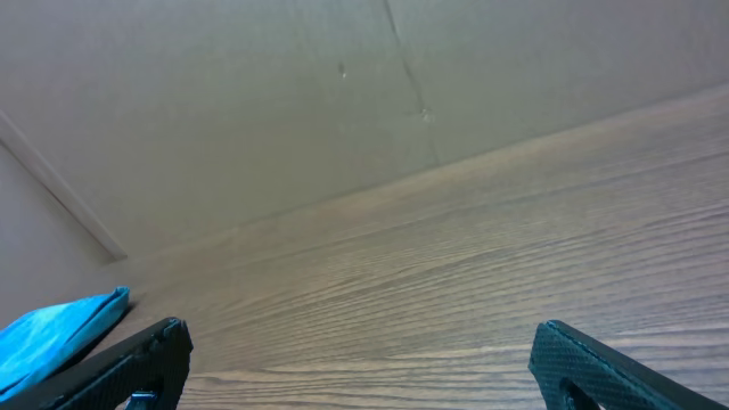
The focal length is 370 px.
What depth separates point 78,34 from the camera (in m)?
0.657

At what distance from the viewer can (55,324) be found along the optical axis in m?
0.625

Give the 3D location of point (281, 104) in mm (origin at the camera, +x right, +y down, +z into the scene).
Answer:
(-137, -171, 637)

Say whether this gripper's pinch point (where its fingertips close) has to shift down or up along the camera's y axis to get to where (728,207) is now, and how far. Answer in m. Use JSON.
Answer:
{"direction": "up", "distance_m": 0.031}

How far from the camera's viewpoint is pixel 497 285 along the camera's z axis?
0.344m

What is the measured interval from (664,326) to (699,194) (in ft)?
0.541

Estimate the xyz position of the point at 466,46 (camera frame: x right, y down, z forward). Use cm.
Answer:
(15.2, -22.7, 53.0)

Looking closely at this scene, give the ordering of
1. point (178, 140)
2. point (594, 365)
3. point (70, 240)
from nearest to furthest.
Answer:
point (594, 365)
point (178, 140)
point (70, 240)

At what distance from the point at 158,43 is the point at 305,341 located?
1.859ft

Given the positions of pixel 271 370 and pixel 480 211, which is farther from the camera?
pixel 480 211

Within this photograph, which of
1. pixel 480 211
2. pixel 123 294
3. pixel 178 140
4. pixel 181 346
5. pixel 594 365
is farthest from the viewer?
pixel 178 140

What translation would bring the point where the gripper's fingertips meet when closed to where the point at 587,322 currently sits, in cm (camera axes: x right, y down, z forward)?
(17.0, 5.5, 18.0)

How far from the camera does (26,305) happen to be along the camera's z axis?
0.837m

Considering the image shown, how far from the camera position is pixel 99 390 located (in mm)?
64

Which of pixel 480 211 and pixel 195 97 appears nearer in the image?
pixel 480 211

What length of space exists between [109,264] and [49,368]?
1.613ft

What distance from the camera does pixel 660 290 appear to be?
0.895ft

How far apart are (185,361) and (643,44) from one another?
62.0cm

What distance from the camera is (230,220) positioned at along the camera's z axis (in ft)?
2.608

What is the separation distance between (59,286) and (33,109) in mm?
424

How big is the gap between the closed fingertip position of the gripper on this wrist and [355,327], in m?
0.296

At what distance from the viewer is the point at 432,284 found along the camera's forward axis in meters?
0.385

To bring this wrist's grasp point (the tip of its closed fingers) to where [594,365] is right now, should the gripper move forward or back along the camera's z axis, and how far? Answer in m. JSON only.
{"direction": "back", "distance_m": 0.023}

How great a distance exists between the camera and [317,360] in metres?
0.358

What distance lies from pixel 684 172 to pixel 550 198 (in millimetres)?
123

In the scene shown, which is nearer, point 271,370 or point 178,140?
point 271,370

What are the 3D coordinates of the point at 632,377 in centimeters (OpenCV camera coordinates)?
(4.6, 3.0, 6.3)
